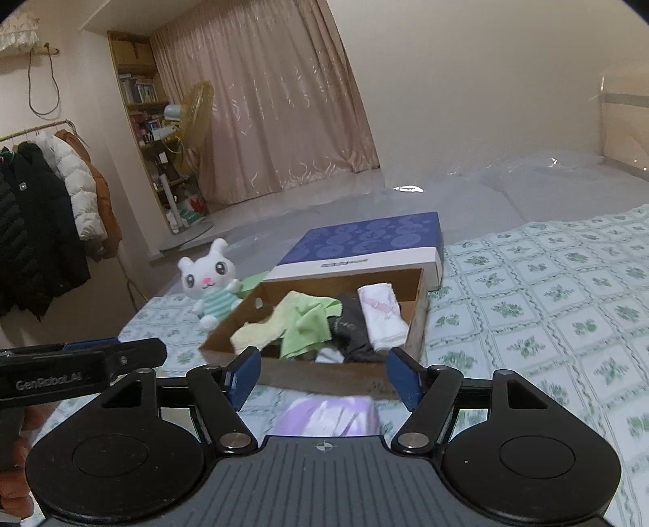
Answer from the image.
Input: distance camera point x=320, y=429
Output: 0.26 metres
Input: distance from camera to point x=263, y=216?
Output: 1.57 metres
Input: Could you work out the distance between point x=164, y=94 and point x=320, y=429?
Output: 2.59 metres
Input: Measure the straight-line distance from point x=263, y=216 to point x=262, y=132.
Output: 0.80 metres
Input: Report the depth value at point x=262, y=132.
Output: 1.94 metres
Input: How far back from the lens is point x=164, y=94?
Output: 1.84 metres
